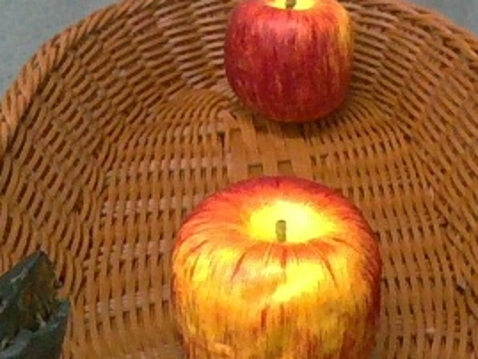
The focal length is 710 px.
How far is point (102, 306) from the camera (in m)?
0.280
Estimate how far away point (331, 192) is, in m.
0.254
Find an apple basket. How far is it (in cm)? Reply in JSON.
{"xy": [119, 125], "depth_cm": 39.1}
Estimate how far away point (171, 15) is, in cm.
43.6
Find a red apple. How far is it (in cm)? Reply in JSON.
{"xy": [288, 41], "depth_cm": 35.8}
